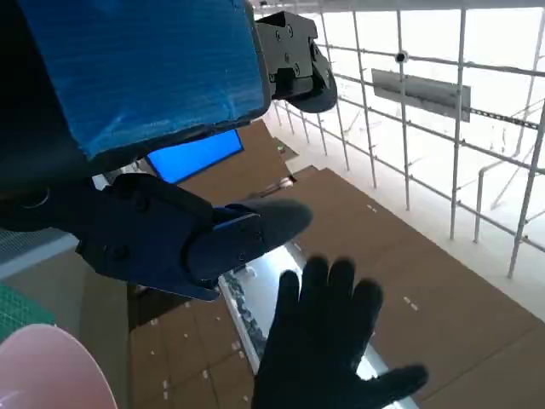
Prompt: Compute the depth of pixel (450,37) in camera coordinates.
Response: About 254.5 centimetres

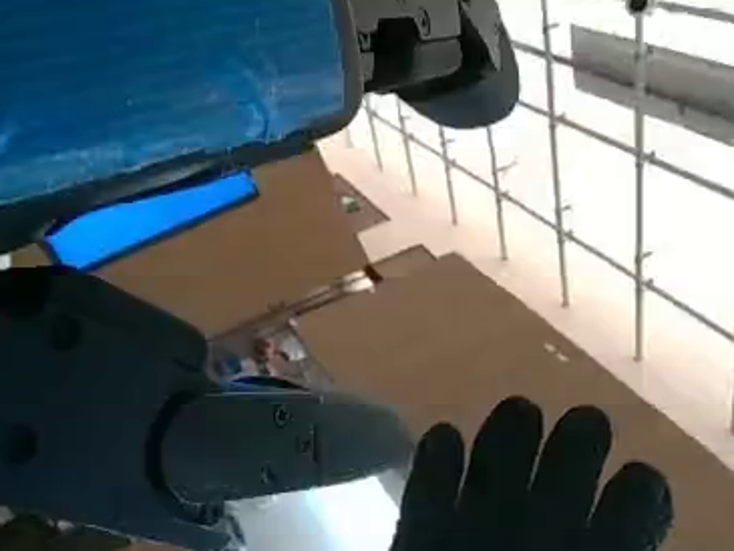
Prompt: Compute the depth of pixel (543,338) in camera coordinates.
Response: About 310.0 centimetres

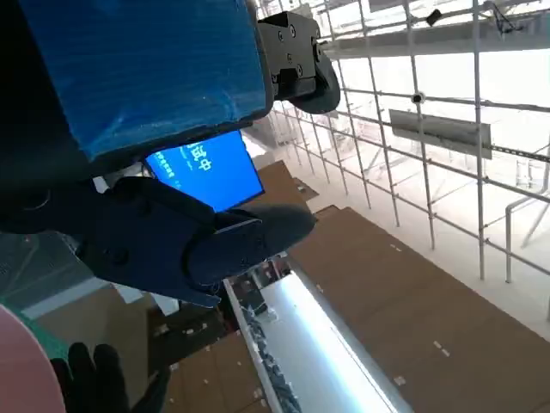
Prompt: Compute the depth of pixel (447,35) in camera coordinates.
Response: About 249.0 centimetres

